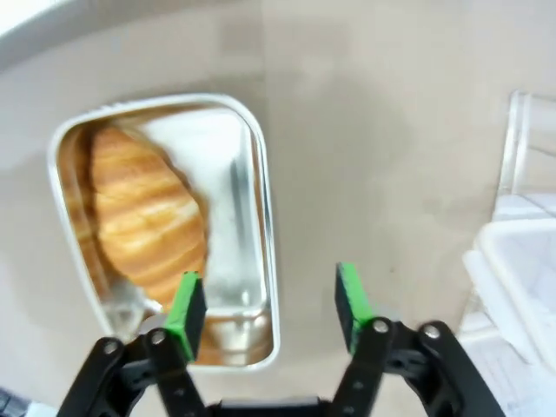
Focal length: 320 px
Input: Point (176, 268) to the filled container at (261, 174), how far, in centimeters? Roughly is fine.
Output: 9 centimeters
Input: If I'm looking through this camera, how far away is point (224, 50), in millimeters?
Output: 185 millimeters
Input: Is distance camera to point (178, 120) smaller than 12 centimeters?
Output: No
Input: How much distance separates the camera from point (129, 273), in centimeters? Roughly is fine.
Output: 19 centimeters
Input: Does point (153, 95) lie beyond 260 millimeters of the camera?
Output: No
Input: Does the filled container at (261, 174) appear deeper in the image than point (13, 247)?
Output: No
